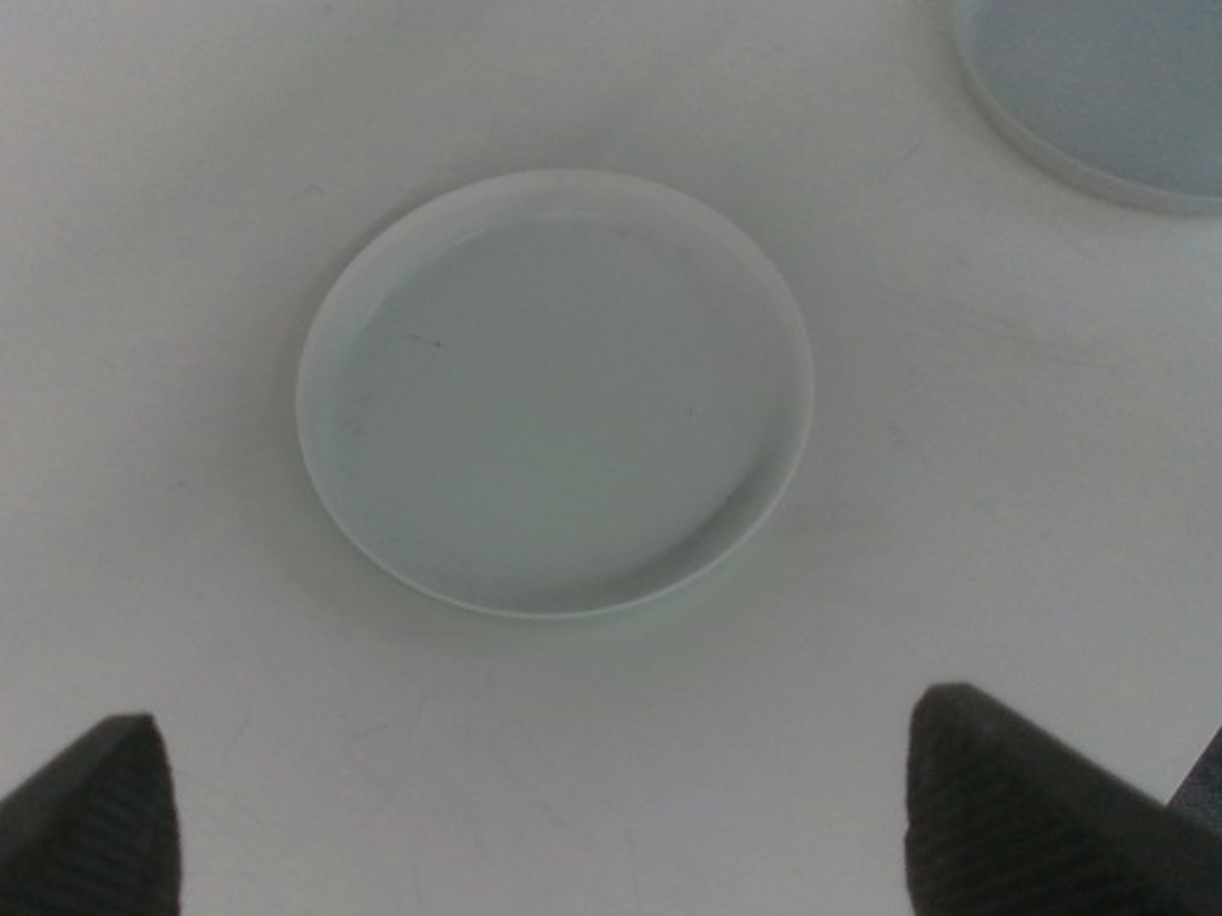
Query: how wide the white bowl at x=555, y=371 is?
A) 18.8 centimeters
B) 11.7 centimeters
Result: A
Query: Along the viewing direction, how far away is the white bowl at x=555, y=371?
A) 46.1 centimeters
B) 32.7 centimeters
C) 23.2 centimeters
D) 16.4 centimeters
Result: A
